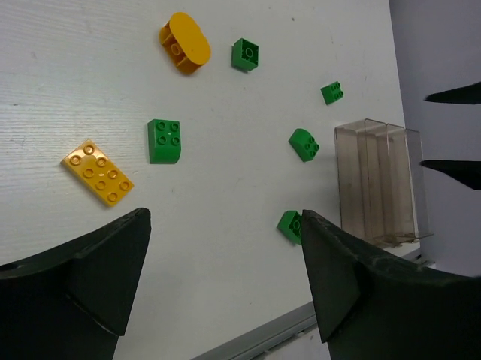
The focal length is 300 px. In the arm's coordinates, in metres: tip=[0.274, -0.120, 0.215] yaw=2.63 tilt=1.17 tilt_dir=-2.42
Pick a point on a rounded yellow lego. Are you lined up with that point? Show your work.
Rounded yellow lego: at (183, 39)
Going straight down, the gripper lands at: (112, 223)
Gap right in the image ≈ 0.052 m
Gap up in the image ≈ 0.213 m
Image right, in the arm's axes = (cos(yaw), sin(yaw)) = (cos(2.63), sin(2.63)) = (-0.872, 0.490)
Image up, in the arm's axes = (-sin(yaw), cos(yaw)) = (-0.490, -0.872)
Move = gap right × image right + gap up × image up = 0.052 × (-0.872, 0.490) + 0.213 × (-0.490, -0.872) = (-0.150, -0.160) m
Goal = tip + move = (0.274, -0.120) + (-0.150, -0.160) = (0.124, -0.280) m
Distance to move = √((-0.150)² + (-0.160)²) = 0.219 m
Lined up (within 0.02 m)? 0.219 ≥ 0.02, so no
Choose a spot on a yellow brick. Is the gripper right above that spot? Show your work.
Yellow brick: at (86, 161)
Going straight down, the gripper lands at: (112, 223)
Gap right in the image ≈ -0.034 m
Gap up in the image ≈ 0.058 m
Image right, in the arm's axes = (cos(yaw), sin(yaw)) = (cos(2.63), sin(2.63)) = (-0.872, 0.490)
Image up, in the arm's axes = (-sin(yaw), cos(yaw)) = (-0.490, -0.872)
Move = gap right × image right + gap up × image up = -0.034 × (-0.872, 0.490) + 0.058 × (-0.490, -0.872) = (0.001, -0.067) m
Goal = tip + move = (0.274, -0.120) + (0.001, -0.067) = (0.275, -0.187) m
Distance to move = √(0.001² + (-0.067)²) = 0.067 m
Lined up (within 0.02 m)? 0.067 ≥ 0.02, so no
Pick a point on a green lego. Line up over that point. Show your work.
Green lego: at (164, 131)
Going straight down, the gripper lands at: (112, 223)
Gap right in the image ≈ 0.042 m
Gap up in the image ≈ 0.103 m
Image right, in the arm's axes = (cos(yaw), sin(yaw)) = (cos(2.63), sin(2.63)) = (-0.872, 0.490)
Image up, in the arm's axes = (-sin(yaw), cos(yaw)) = (-0.490, -0.872)
Move = gap right × image right + gap up × image up = 0.042 × (-0.872, 0.490) + 0.103 × (-0.490, -0.872) = (-0.087, -0.069) m
Goal = tip + move = (0.274, -0.120) + (-0.087, -0.069) = (0.187, -0.189) m
Distance to move = √((-0.087)² + (-0.069)²) = 0.111 m
Lined up before the move (within 0.02 m)? 0.111 ≥ 0.02, so no
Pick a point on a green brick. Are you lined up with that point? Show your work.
Green brick: at (244, 50)
Going straight down, the gripper lands at: (112, 223)
Gap right in the image ≈ 0.151 m
Gap up in the image ≈ 0.242 m
Image right, in the arm's axes = (cos(yaw), sin(yaw)) = (cos(2.63), sin(2.63)) = (-0.872, 0.490)
Image up, in the arm's axes = (-sin(yaw), cos(yaw)) = (-0.490, -0.872)
Move = gap right × image right + gap up × image up = 0.151 × (-0.872, 0.490) + 0.242 × (-0.490, -0.872) = (-0.250, -0.137) m
Goal = tip + move = (0.274, -0.120) + (-0.250, -0.137) = (0.024, -0.257) m
Distance to move = √((-0.250)² + (-0.137)²) = 0.285 m
Lined up (within 0.02 m)? 0.285 ≥ 0.02, so no
